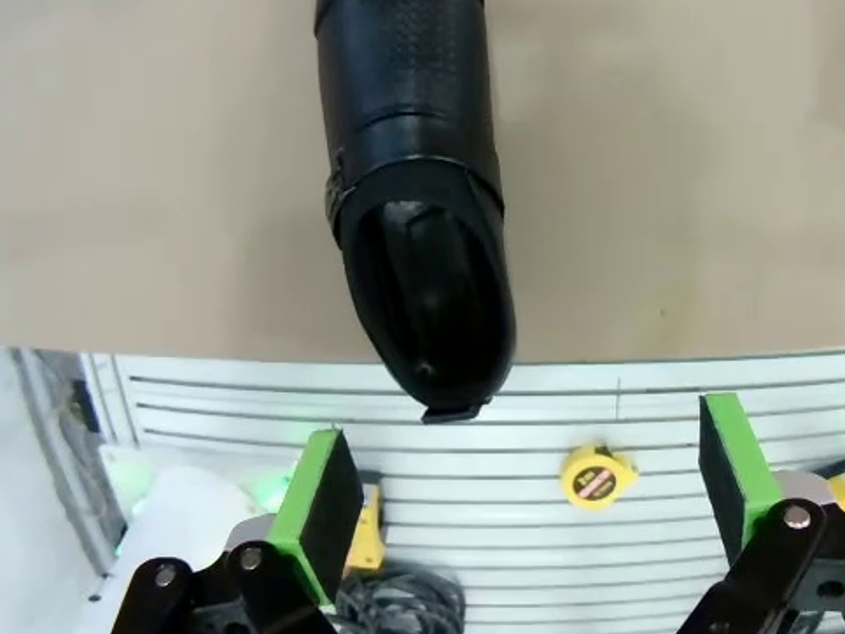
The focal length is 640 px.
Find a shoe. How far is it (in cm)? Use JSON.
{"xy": [413, 191], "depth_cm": 24.3}
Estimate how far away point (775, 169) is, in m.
0.342
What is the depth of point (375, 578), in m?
0.590
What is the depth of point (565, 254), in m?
0.356
